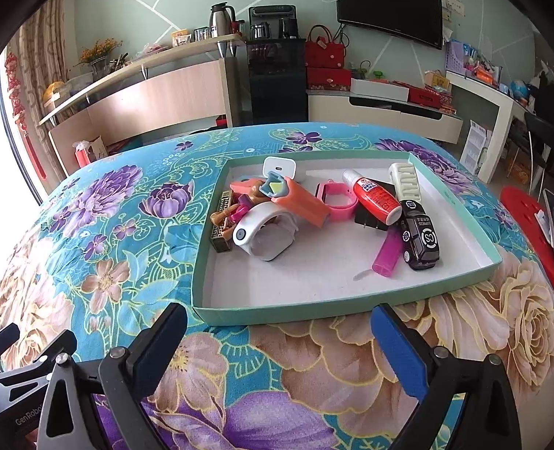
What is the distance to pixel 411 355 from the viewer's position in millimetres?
61

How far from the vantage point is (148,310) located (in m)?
0.169

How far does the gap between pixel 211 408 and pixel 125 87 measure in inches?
80.53

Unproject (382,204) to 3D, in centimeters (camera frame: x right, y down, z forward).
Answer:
(9.5, -2.0, 18.7)

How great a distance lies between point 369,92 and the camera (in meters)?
1.213

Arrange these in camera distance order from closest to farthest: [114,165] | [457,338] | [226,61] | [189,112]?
[457,338] < [114,165] < [226,61] < [189,112]

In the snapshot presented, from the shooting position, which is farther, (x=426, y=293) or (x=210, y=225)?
(x=210, y=225)

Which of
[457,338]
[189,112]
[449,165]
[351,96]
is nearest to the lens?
[457,338]

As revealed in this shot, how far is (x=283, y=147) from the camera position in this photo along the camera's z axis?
385 mm

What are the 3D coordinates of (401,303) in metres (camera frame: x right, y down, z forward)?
(0.101, 0.061, 0.152)

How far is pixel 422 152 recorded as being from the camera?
1.217 ft

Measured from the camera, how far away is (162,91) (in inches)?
46.81

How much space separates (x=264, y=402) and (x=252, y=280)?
10.4cm

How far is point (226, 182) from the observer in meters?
0.299

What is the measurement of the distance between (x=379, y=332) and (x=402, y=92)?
5.543 ft

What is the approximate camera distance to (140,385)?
0.170 ft

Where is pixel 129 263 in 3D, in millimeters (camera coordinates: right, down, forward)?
(-168, 41, 212)

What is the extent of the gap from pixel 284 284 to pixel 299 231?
0.210ft

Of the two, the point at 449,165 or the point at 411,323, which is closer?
the point at 411,323

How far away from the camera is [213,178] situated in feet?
1.087

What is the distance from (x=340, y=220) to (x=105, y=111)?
74.26 inches

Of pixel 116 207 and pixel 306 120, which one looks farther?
pixel 306 120

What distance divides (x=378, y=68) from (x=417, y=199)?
175.0 centimetres
